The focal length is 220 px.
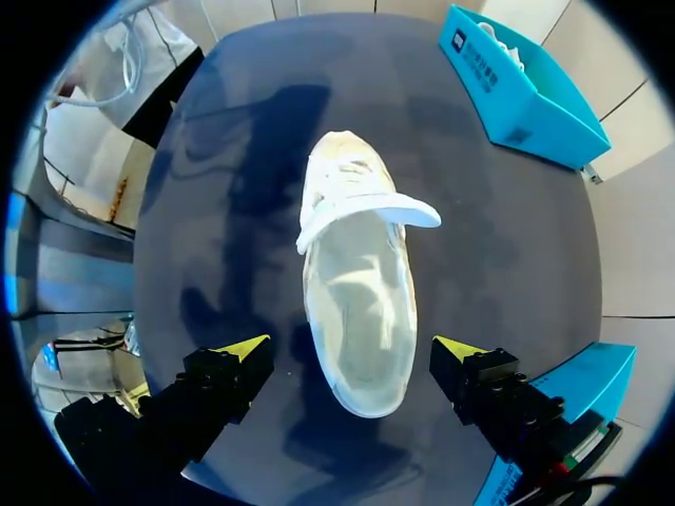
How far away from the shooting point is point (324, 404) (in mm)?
237

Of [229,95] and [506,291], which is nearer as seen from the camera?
[506,291]

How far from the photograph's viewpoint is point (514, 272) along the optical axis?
0.851 ft

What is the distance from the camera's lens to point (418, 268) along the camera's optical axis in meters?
0.259

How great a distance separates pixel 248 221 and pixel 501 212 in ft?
1.172

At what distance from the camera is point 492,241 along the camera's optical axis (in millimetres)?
265

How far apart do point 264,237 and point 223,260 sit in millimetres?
67

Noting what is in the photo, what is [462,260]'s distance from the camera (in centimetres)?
26.1

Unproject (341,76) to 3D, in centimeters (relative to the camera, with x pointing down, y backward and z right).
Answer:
(-33.1, -30.1, -1.9)

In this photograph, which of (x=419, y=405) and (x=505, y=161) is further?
(x=505, y=161)

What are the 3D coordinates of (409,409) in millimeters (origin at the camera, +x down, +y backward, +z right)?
(197, -236, 76)

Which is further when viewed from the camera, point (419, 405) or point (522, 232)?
point (522, 232)

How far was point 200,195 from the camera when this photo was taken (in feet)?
0.886

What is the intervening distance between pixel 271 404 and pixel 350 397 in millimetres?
165

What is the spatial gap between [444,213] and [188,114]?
20.73 inches

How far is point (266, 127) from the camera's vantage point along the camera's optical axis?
0.285 meters

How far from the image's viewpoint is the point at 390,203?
9.2 cm

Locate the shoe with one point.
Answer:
(359, 306)
